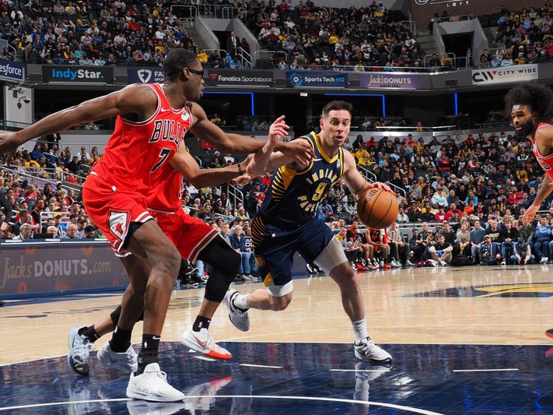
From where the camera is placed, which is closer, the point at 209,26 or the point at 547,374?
the point at 547,374

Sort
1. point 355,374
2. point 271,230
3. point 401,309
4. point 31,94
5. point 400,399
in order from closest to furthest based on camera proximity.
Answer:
point 400,399 → point 355,374 → point 271,230 → point 401,309 → point 31,94

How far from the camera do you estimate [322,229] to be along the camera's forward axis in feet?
19.2

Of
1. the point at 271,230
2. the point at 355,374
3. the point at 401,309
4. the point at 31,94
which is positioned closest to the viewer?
the point at 355,374

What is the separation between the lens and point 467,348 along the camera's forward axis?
5.83 m

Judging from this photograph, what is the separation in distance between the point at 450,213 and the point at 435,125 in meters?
14.2

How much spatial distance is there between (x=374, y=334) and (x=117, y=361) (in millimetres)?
2628

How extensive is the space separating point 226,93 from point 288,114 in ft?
10.8

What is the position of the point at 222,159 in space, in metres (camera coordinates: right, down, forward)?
(-2.15, -1.91, 29.59)

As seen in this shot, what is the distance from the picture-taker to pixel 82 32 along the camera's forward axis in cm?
3150

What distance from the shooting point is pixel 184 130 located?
4.93 meters

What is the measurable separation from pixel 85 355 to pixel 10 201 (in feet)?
39.1

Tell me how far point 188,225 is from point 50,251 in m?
9.09

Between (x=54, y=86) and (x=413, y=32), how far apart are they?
18837 millimetres

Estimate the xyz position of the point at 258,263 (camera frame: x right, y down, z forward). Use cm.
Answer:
(-14, 45, 605)

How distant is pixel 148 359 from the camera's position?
4.45 metres

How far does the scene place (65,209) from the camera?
703 inches

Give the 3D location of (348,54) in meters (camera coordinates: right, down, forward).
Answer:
(3.46, -7.41, 36.11)

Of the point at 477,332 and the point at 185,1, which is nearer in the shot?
the point at 477,332

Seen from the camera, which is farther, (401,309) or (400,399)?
(401,309)

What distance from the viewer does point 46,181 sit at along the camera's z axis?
2250 centimetres

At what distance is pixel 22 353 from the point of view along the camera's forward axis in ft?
20.8

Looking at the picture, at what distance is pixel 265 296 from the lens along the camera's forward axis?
238 inches
